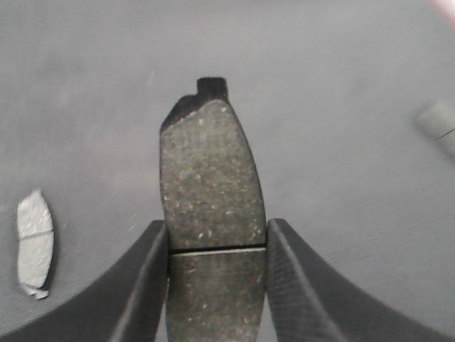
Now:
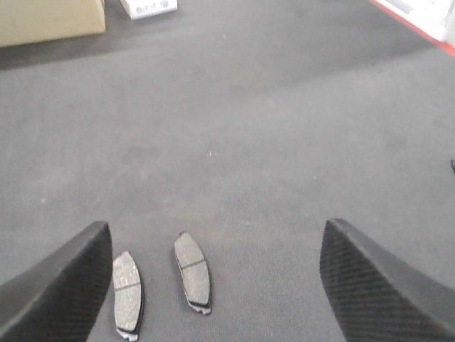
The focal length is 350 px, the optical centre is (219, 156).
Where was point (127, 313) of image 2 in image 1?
[34, 267]
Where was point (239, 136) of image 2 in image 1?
[191, 56]
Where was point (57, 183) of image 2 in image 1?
out of view
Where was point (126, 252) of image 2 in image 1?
[37, 192]
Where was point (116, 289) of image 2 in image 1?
[21, 238]
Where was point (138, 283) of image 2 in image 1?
[50, 232]
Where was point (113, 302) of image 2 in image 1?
[18, 251]
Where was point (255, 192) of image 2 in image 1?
hidden
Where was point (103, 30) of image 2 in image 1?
out of view
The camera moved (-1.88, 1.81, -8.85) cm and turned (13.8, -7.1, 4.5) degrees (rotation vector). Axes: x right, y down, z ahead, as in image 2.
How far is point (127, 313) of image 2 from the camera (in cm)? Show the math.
Match in image 1: (34, 267)
Lens distortion: small
Without the rotation = (34, 267) rotated by (-13.8, 7.1, -4.5) degrees = (82, 374)
Shift in y = 374 - 313 = 61 px
Pixels from centre = 374 - 156 = 218 px
Depth = (focal length * move down - pixels from centre * move ahead) / shift = (350 * 1.81 - 218 * (-8.85)) / 61 = (633.5 - (-1929.3)) / 61 = 2562.8 / 61 = 42.0 cm
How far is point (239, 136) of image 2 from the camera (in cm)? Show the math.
Match in image 1: (191, 56)
Lens distortion: small
Without the rotation = (191, 56) rotated by (-13.8, 7.1, -4.5) degrees = (231, 144)
Shift in x = 231 - 239 = -8 px, too small to triangulate
Depth ≈ 64.4 cm
